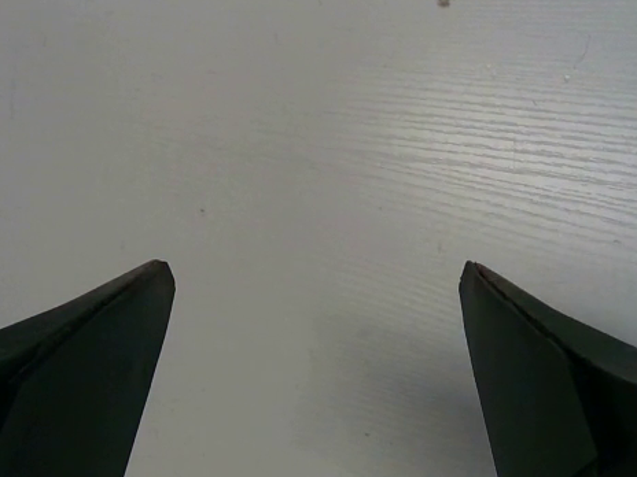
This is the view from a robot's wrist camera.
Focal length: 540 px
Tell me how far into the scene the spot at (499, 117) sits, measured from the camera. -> 26.1 centimeters
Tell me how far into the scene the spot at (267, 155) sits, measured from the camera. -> 32.0 centimeters
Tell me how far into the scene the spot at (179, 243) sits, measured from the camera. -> 34.8 centimeters
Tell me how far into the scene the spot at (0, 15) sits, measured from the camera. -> 44.0 centimeters
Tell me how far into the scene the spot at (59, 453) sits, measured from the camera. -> 9.3 centimeters
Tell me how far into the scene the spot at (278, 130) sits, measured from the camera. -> 31.7 centimeters
